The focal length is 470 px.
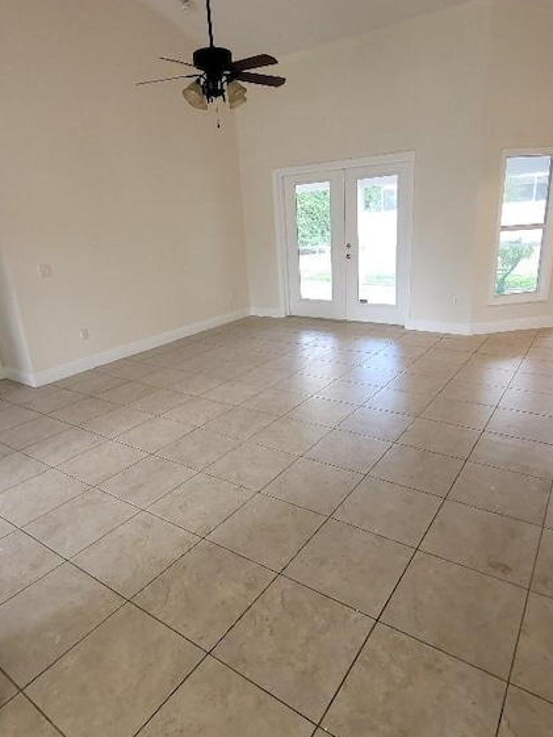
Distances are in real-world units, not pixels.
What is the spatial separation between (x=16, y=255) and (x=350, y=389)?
10.9 feet

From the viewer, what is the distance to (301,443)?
3.15 m

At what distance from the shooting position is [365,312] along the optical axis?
628cm

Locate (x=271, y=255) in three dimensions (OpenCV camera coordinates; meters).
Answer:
(-0.08, -1.61, 6.70)

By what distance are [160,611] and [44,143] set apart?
4362mm

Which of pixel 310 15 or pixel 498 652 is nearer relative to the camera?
pixel 498 652

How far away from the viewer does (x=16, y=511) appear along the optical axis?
258cm

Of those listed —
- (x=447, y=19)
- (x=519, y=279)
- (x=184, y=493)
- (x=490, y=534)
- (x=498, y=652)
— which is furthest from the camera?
(x=519, y=279)

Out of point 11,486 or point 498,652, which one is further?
point 11,486

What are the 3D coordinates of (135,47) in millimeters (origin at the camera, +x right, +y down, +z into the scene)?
(-1509, -3427, 5000)

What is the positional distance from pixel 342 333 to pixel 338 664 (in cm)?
453

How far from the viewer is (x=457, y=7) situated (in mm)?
4630

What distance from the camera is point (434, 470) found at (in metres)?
2.74

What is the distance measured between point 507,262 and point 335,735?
17.6ft

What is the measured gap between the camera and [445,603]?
6.03 feet

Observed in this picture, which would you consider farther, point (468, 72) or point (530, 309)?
point (530, 309)

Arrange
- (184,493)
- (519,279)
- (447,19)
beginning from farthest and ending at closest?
(519,279) → (447,19) → (184,493)

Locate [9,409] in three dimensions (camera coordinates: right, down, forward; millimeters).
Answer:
(-2360, 361, 4090)

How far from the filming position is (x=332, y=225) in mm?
6195

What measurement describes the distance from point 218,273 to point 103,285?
1.84 metres

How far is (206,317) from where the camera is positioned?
6432 millimetres

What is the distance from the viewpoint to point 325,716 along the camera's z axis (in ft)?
4.75

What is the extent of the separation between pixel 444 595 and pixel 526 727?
51 centimetres
